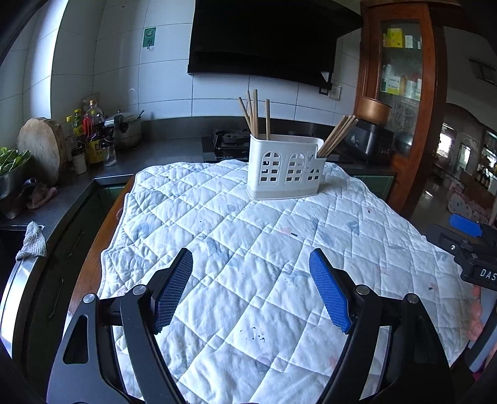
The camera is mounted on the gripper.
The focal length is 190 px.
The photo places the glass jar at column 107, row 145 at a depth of 59.8 cm.
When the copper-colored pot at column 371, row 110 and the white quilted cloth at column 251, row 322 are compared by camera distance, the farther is the copper-colored pot.
